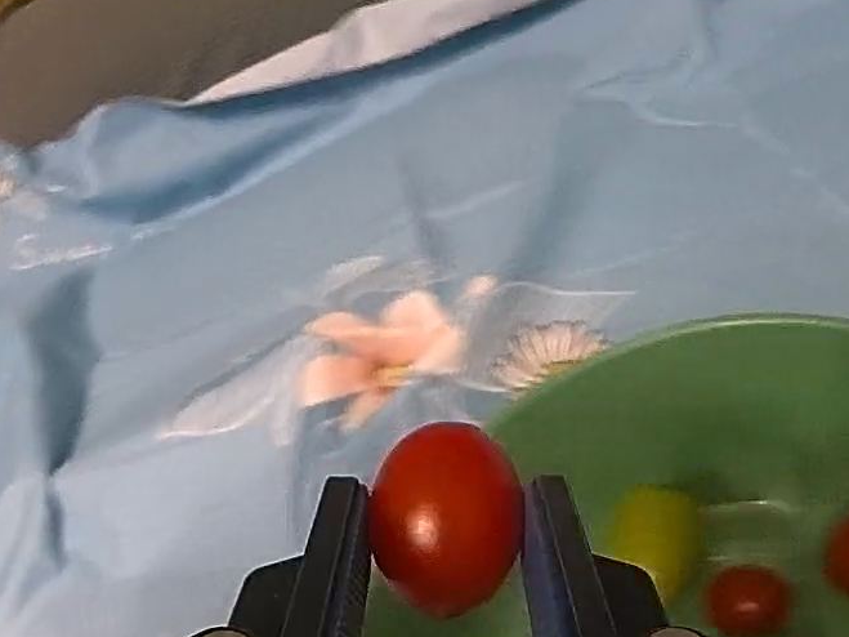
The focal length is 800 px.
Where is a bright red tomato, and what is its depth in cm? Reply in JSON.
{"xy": [446, 495], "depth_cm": 11.3}
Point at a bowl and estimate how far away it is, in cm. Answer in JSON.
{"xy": [782, 421], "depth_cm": 24.5}
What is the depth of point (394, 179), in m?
0.518
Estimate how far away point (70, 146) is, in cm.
57.7
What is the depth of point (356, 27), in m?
0.593
